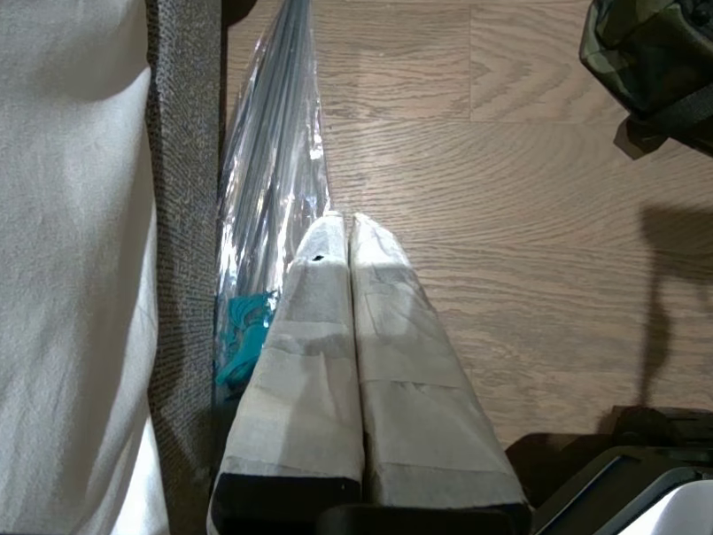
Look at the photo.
How far is the spot at pixel (649, 298) from where the picture was taken in centimeters? Round it. Return JSON.
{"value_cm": 64}
Estimate depth: the spot at pixel (562, 88). [centimeters] Round it. Return JSON.
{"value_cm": 64}
From where this photo was taken, how far away is the spot at pixel (434, 83) in centimeters? Round it. Return JSON.
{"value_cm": 63}
